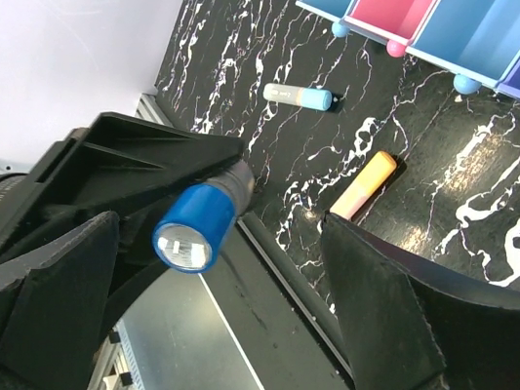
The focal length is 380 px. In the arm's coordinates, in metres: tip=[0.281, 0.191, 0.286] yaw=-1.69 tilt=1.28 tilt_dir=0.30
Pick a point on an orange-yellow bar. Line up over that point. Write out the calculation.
Orange-yellow bar: pixel (370, 178)
Going straight down, the gripper lands at: (491, 229)
Offset right in the picture ≈ -0.095 m
Offset up in the picture ≈ 0.054 m
Picture right, in the arm's axes = (cos(yaw), sin(yaw)) = (cos(-1.69), sin(-1.69)) = (-0.119, -0.993)
Picture up, in the arm's axes = (-sin(yaw), cos(yaw)) = (0.993, -0.119)
Move = offset right * picture right + offset up * picture up = -0.095 * (-0.119, -0.993) + 0.054 * (0.993, -0.119) = (0.065, 0.088) m
Target = tip + move = (0.281, 0.191) + (0.065, 0.088) = (0.346, 0.279) m
Distance to move = sqrt(0.065^2 + 0.088^2) = 0.109 m
Lined up before the move (within 0.02 m)? 0.109 >= 0.02, so no
